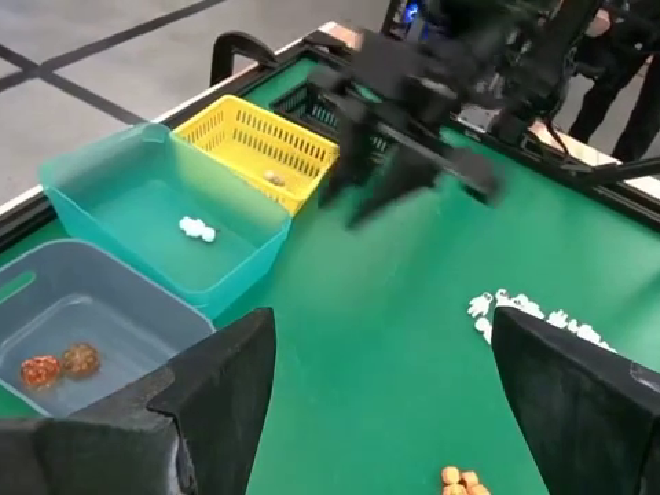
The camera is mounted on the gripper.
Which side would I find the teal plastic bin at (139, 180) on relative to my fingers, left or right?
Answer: left
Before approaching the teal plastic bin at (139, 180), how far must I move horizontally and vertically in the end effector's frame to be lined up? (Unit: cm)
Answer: 22.4 left, 3.3 down
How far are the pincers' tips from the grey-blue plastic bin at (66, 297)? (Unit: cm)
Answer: 34.1
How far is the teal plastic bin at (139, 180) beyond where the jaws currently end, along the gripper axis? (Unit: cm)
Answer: 36.3
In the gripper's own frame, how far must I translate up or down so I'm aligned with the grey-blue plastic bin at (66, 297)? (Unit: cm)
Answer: 10.2 down
